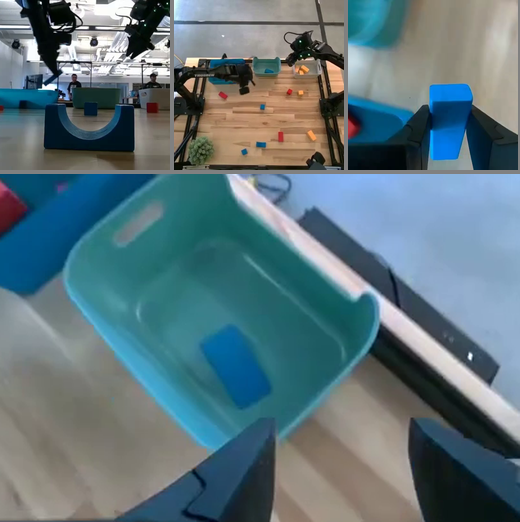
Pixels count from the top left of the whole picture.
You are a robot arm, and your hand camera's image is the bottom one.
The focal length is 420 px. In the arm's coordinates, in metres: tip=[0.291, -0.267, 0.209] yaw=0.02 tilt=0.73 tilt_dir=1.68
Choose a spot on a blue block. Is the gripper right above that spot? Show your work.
Blue block: pixel (235, 366)
Where the gripper would land: (342, 491)
Offset right in the picture ≈ -0.084 m
Offset up in the picture ≈ 0.096 m
Picture right, in the arm's axes = (cos(yaw), sin(yaw)) = (cos(0.02), sin(0.02)) = (1.000, 0.020)
Picture up, in the arm's axes = (-sin(yaw), cos(yaw)) = (-0.020, 1.000)
Move = offset right × picture right + offset up × picture up = -0.084 × (1.000, 0.020) + 0.096 × (-0.020, 1.000) = (-0.086, 0.094) m
Goal = tip + move = (0.291, -0.267) + (-0.086, 0.094) = (0.205, -0.173) m
Length of the move = √((-0.086)² + 0.094²) = 0.127 m
Lined up (within 0.02 m)? 0.127 ≥ 0.02, so no
